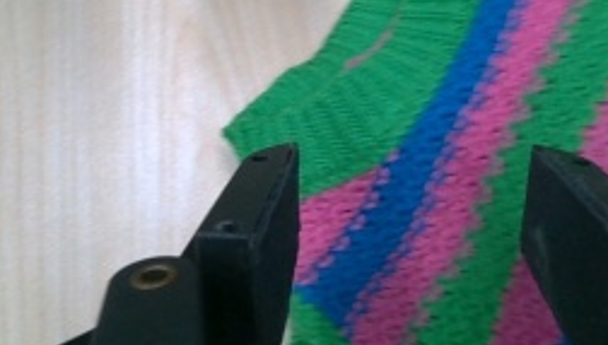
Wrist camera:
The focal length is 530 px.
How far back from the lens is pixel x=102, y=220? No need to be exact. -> 16cm
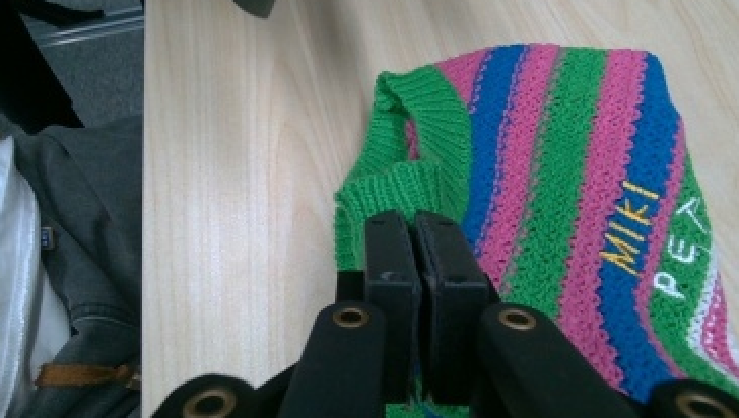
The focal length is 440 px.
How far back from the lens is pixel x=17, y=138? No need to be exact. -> 33cm
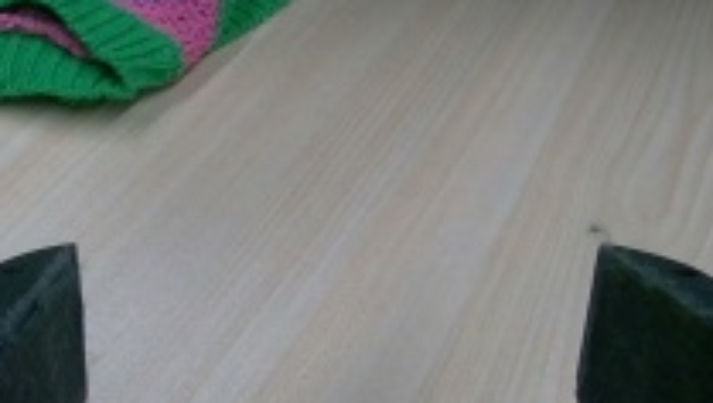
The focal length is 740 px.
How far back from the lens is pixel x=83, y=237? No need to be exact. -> 18cm
